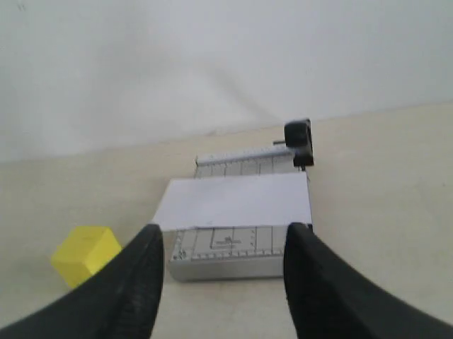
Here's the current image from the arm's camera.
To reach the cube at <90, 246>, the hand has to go left.
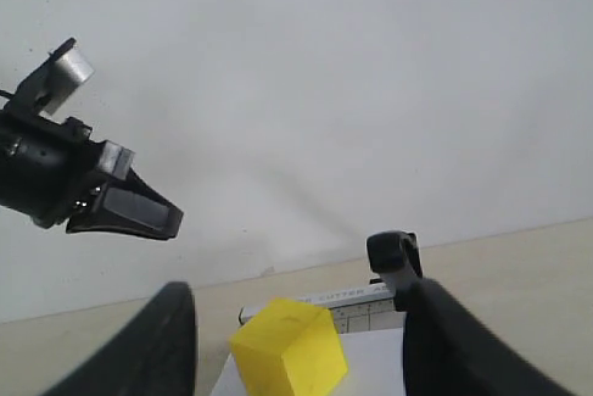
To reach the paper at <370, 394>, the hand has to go right.
